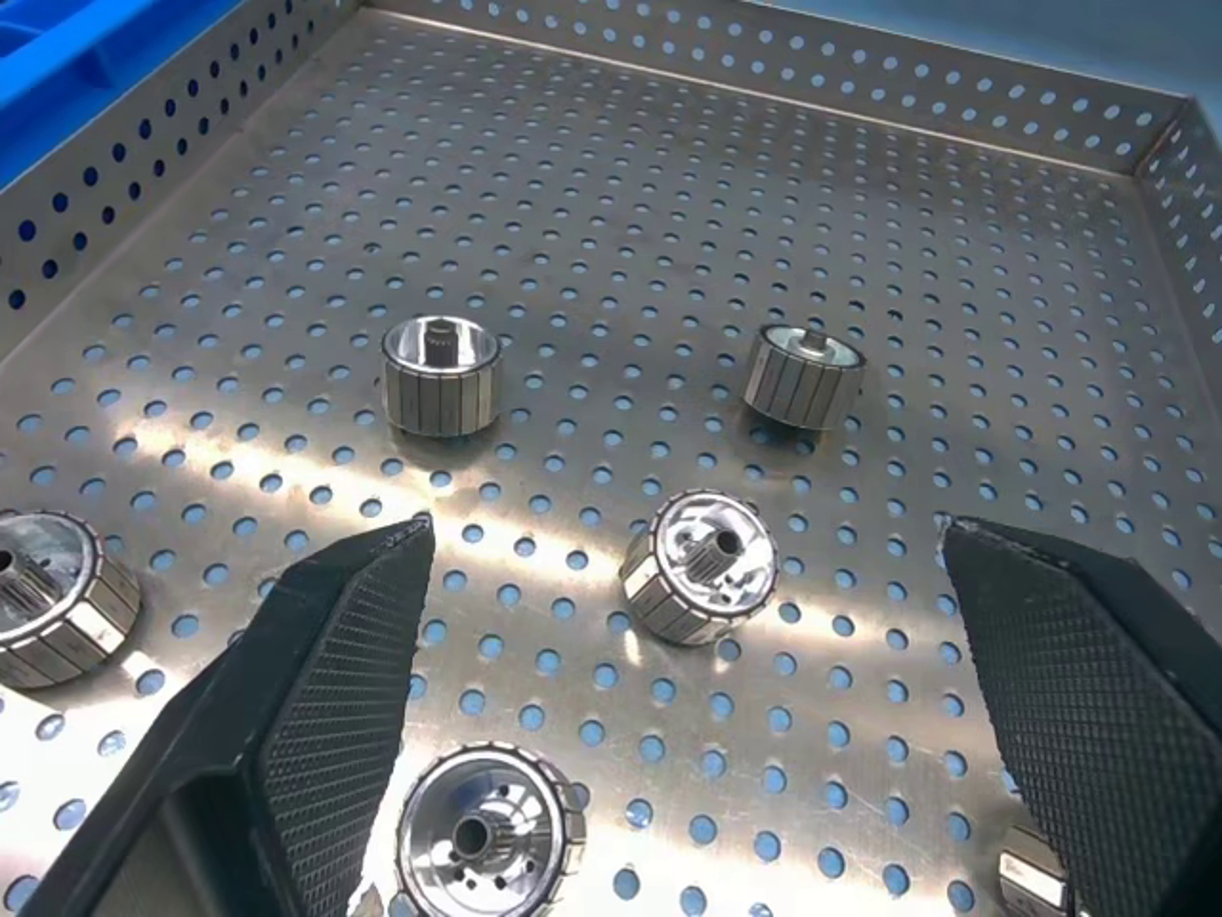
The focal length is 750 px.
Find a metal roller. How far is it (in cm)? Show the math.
Location: (804, 377)
Edges: (748, 362), (857, 393)
Size in the image = sqrt((857 - 748)^2 + (393 - 362)^2) = 113 px
Actual size ≈ 3.7 cm
Distance from the camera = focal length * actual size / size in the image = 750 * 3.7 / 113 = 24.6 cm
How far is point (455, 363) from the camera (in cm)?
23.0
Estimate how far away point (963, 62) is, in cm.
37.5
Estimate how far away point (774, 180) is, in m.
0.362
